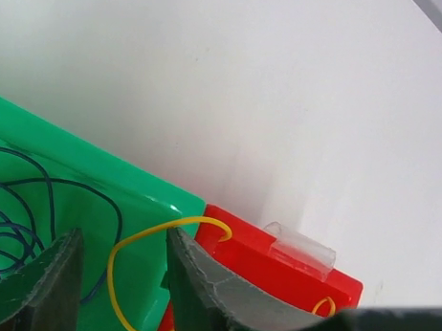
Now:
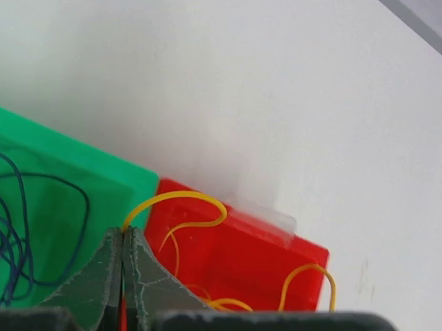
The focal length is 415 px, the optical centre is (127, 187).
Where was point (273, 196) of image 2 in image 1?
[299, 214]
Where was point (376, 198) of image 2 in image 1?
[399, 220]
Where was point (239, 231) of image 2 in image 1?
[279, 261]
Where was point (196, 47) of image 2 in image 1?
[237, 54]
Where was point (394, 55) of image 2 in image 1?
[432, 74]
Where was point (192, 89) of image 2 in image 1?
[229, 98]
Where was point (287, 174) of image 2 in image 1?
[315, 192]
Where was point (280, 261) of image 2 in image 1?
[313, 291]
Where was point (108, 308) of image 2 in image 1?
on the gripper
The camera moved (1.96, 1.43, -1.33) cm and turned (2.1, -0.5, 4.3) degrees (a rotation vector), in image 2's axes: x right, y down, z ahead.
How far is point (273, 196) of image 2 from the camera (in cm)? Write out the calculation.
In image 1: (299, 214)
Lens distortion: small
Corrected for the turn = (299, 214) rotated by (-2.1, 0.5, -4.3) degrees = (306, 216)
Shift in x = 306 - 273 = 33 px
Pixels from centre = 306 - 127 = 179 px
Depth = (focal length * move right - pixels from centre * move ahead) / shift = (415 * 1.96 - 179 * (-1.33)) / 33 = (813.4 - (-238.07)) / 33 = 1051.47 / 33 = 31.9 cm
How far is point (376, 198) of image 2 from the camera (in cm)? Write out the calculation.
In image 1: (399, 220)
Lens distortion: small
Corrected for the turn = (399, 220) rotated by (-2.1, 0.5, -4.3) degrees = (407, 215)
Shift in x = 407 - 376 = 31 px
Pixels from centre = 407 - 127 = 280 px
Depth = (focal length * move right - pixels from centre * move ahead) / shift = (415 * 1.96 - 280 * (-1.33)) / 31 = (813.4 - (-372.4)) / 31 = 1185.8 / 31 = 38.3 cm
